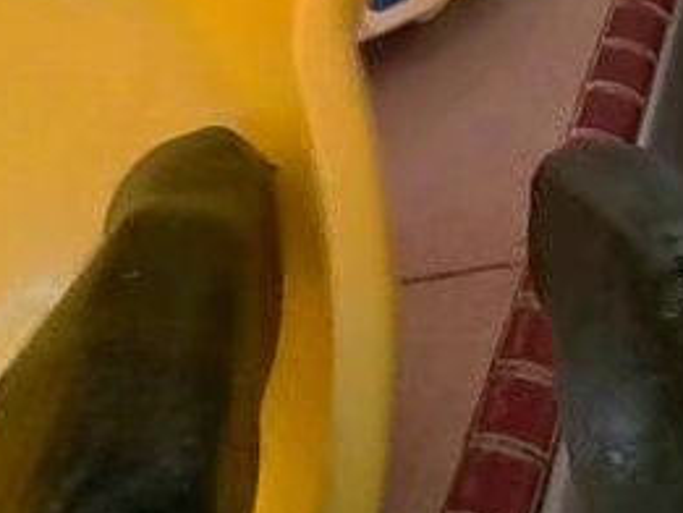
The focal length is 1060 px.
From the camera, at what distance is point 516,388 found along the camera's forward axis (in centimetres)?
25.1

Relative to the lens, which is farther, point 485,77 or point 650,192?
point 485,77

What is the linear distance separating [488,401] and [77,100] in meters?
0.155

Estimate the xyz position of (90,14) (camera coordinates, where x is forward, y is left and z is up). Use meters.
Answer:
(0.118, 0.029, 0.028)

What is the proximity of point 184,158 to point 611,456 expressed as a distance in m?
0.041

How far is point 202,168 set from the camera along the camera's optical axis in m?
0.084

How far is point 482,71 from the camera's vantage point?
0.349 meters

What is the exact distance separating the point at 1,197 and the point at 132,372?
0.226ft

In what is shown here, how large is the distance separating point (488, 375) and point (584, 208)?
17.8cm

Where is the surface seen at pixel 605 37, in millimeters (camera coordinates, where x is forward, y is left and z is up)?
(314, -80, 67)

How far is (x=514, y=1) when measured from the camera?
366 millimetres

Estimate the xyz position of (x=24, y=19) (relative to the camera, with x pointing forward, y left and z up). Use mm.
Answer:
(120, 37, 28)

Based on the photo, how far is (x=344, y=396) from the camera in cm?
7.9

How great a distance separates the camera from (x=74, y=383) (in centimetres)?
6.3

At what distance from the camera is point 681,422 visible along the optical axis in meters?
0.065

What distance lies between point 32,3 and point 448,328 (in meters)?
0.176

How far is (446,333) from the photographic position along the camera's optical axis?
0.276 meters

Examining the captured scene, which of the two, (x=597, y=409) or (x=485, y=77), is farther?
(x=485, y=77)

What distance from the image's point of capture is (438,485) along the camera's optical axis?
24.4 centimetres

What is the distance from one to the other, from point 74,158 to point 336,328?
55mm
